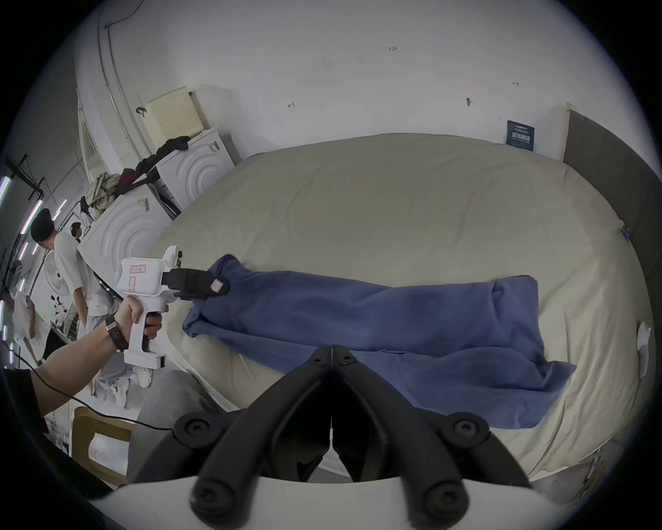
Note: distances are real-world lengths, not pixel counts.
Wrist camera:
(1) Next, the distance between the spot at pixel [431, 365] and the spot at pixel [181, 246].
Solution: About 78.7 cm.
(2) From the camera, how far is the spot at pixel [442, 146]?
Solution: About 58.9 cm.
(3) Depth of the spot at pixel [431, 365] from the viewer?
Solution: About 18.4 cm.
